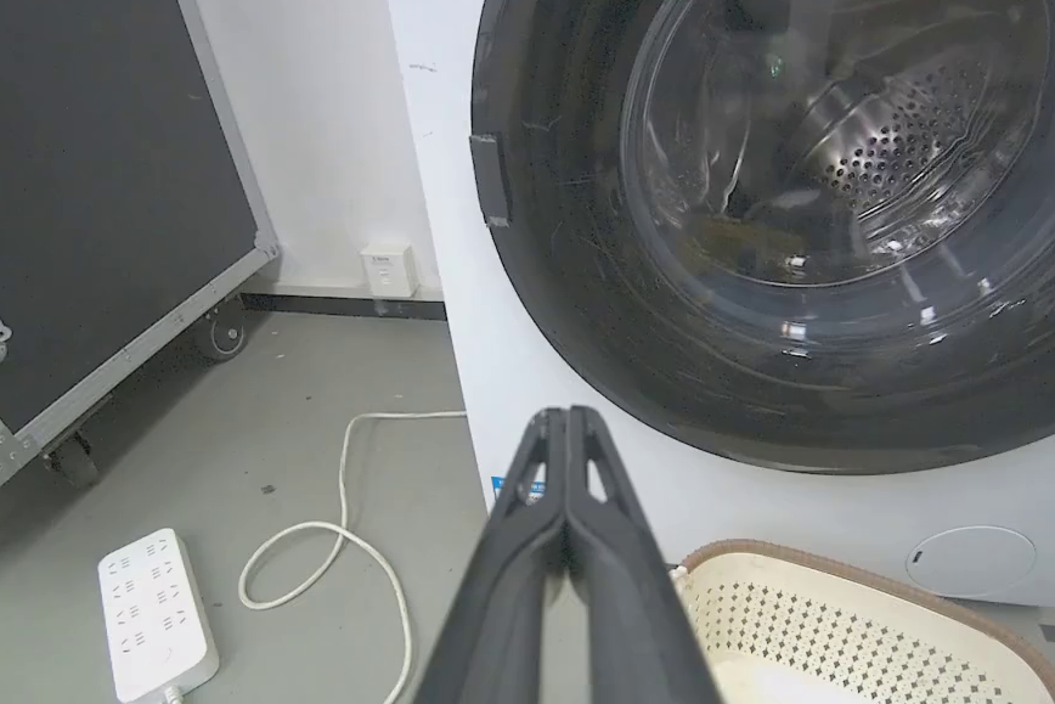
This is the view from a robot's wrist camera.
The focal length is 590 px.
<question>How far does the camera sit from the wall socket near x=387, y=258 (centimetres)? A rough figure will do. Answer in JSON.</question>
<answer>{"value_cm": 115}</answer>
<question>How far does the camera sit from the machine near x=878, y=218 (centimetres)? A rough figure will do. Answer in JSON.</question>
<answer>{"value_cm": 44}</answer>
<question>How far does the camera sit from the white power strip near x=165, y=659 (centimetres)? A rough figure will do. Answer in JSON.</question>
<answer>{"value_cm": 62}</answer>
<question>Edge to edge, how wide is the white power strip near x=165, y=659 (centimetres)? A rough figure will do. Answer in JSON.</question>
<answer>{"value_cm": 11}</answer>
